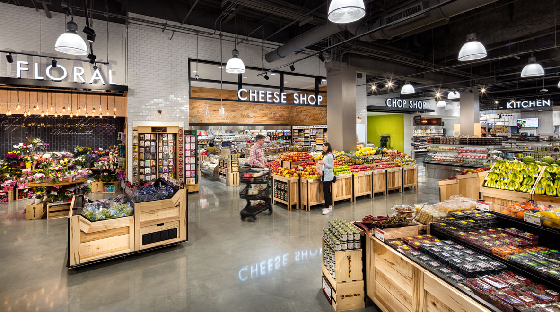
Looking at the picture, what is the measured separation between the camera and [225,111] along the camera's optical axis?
14984 mm

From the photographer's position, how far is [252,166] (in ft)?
22.1

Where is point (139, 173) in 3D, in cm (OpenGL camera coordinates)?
(-435, -54, -854)

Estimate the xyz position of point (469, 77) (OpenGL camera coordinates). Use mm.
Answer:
(8914, 3686, -12922)

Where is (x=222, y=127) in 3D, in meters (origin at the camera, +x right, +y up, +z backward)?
(-2.97, 1.47, -14.25)

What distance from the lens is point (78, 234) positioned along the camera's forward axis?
3754 millimetres

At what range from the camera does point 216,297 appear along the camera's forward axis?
3.11 metres

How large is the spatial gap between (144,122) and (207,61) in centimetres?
294

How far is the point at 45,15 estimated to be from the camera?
7816mm

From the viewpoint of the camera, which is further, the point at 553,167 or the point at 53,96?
the point at 53,96

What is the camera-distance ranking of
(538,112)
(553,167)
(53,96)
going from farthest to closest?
(538,112) > (53,96) > (553,167)

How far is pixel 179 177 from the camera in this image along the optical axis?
888 centimetres

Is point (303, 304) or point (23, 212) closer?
point (303, 304)

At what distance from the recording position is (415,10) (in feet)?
18.8

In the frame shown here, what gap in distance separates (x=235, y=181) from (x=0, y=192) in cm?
663

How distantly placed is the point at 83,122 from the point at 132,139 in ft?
13.5

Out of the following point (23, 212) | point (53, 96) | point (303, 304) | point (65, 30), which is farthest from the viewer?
point (53, 96)

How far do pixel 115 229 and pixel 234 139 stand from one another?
11.5 meters

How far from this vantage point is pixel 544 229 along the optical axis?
8.23 feet

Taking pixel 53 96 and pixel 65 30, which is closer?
pixel 65 30

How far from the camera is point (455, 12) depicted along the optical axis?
18.6ft

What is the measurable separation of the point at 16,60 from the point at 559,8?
14.2 meters

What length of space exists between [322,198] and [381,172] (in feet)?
7.72
